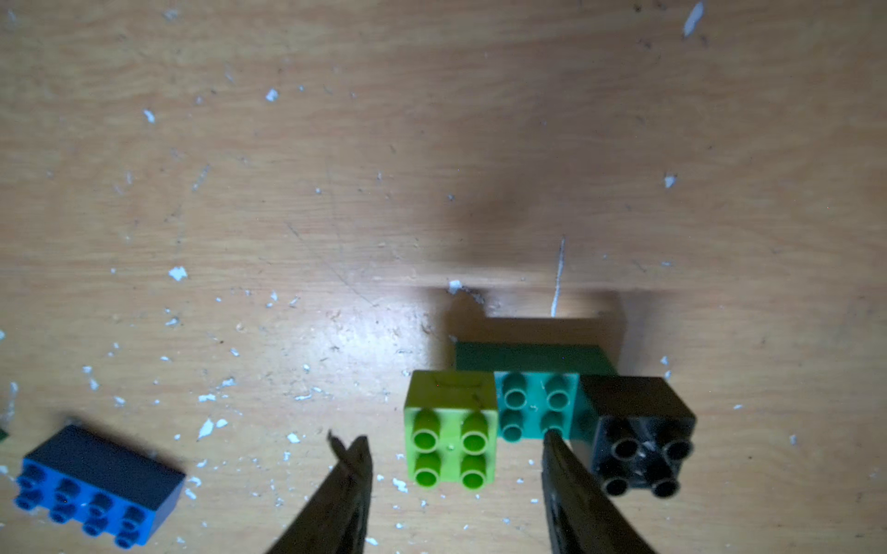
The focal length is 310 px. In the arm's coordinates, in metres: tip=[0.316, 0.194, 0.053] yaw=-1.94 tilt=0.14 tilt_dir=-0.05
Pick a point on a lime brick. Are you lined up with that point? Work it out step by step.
Lime brick: at (451, 432)
Going straight down, the gripper lands at: (451, 443)
Gap right in the image ≈ -0.001 m
Gap up in the image ≈ 0.004 m
Image right, in the arm's axes = (cos(yaw), sin(yaw)) = (cos(-1.94), sin(-1.94)) = (-0.361, -0.933)
Image up, in the arm's axes = (-sin(yaw), cos(yaw)) = (0.933, -0.361)
Move = gap right · image right + gap up · image up = -0.001 · (-0.361, -0.933) + 0.004 · (0.933, -0.361) = (0.004, -0.001) m
Target = tip + move = (0.316, 0.194) + (0.004, -0.001) = (0.320, 0.193) m
Length of the move = √(0.004² + (-0.001)²) = 0.004 m
Lined up (within 0.02 m)? 0.004 < 0.02, so yes
